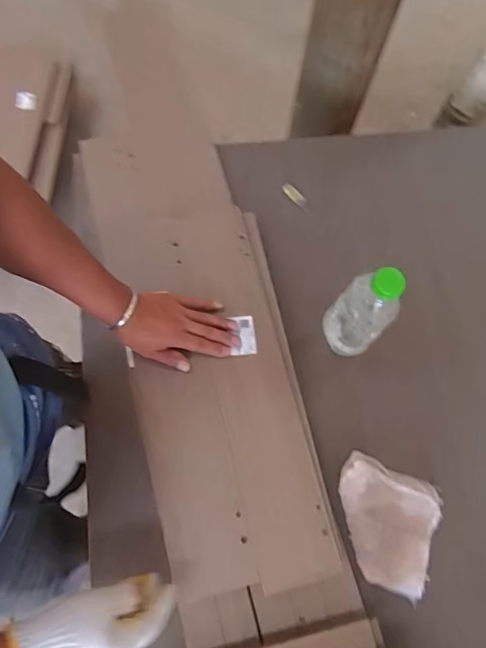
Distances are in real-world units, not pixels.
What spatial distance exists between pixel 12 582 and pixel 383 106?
5.603ft

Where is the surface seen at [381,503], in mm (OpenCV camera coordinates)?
(199, 259, 676)

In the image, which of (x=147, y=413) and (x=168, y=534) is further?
(x=147, y=413)

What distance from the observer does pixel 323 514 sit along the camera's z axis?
2.063 feet

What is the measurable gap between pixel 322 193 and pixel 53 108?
0.986 m

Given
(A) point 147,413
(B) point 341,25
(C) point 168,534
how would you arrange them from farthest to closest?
(B) point 341,25 > (A) point 147,413 > (C) point 168,534

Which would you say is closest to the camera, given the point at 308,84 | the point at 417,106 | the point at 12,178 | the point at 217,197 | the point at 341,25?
the point at 12,178

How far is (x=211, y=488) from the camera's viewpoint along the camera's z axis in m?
0.641

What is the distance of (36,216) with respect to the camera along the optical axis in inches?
18.50

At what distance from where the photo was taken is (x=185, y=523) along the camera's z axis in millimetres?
619

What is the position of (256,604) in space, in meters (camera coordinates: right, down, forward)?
(0.019, 0.379, 0.631)

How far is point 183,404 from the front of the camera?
0.685 m

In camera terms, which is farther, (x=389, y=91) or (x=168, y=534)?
(x=389, y=91)

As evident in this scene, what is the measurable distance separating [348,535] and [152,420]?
328mm

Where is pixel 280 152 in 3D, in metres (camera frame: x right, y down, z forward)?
(0.070, -0.322, 0.875)

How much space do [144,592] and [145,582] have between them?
17 mm

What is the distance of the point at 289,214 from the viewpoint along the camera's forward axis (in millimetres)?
849

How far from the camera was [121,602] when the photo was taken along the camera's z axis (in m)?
0.467

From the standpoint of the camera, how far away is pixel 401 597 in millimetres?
655

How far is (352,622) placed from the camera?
599 millimetres

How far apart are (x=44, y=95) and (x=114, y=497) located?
1.245m

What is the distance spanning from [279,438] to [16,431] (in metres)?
0.347

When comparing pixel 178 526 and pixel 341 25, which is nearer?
pixel 178 526
